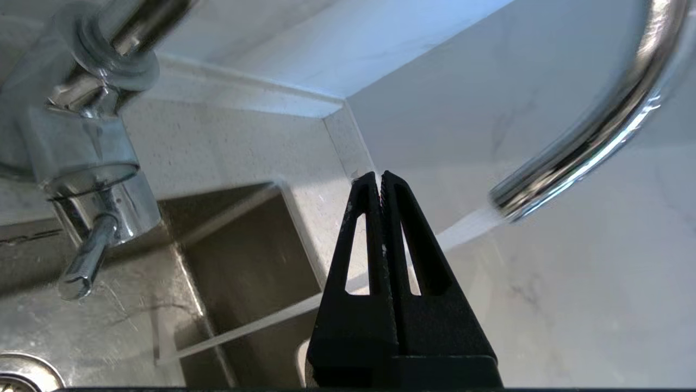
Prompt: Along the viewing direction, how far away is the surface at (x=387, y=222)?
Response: approx. 0.108 metres

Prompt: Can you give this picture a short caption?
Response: Water running into a kitchen sink

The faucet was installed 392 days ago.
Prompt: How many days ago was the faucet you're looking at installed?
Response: 392 days ago

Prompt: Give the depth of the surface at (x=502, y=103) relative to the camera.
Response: approx. 0.485 metres

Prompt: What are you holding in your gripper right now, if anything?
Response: My gripper's fingers are closed together and don't appear to be holding anything.

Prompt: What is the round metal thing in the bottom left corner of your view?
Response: It's a sink drain.

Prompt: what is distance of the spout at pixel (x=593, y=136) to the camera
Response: approx. 0.158 metres

